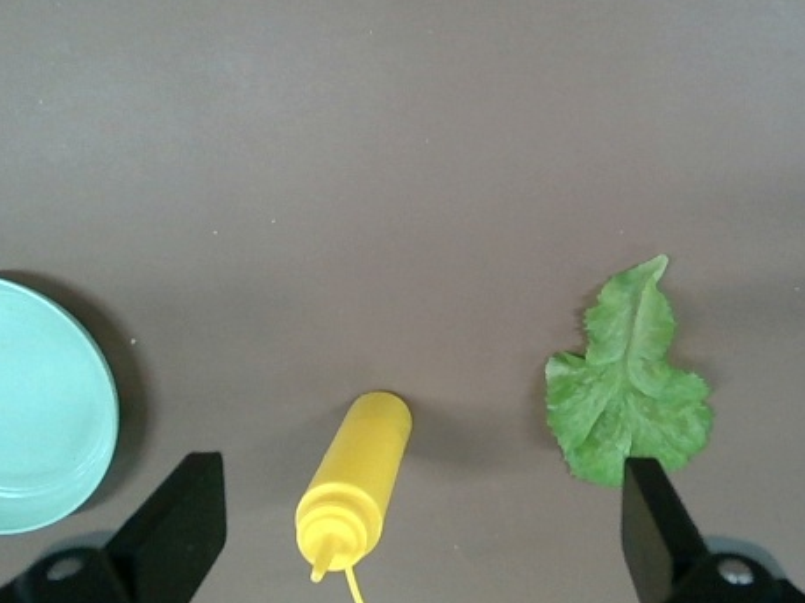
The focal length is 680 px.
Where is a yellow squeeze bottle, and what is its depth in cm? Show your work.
Pixel: (339, 516)
Edges: (297, 508), (383, 517)
Span in the image = sqrt((383 - 297)**2 + (517 - 508)**2) = 86 px
Actual span ~ 4.6 cm
Depth = focal length * actual span / span in the image = 680 * 4.6 / 86 = 36.4 cm
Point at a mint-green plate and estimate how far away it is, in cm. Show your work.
Pixel: (11, 388)
Edges: (13, 284), (13, 532)
Span in the image = 532 - 284 = 248 px
Actual span ~ 18.9 cm
Depth = focal length * actual span / span in the image = 680 * 18.9 / 248 = 51.8 cm
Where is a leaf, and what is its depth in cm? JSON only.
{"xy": [619, 405], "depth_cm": 47.9}
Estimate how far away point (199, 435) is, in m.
0.507
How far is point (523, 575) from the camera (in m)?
0.516
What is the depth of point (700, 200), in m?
0.463
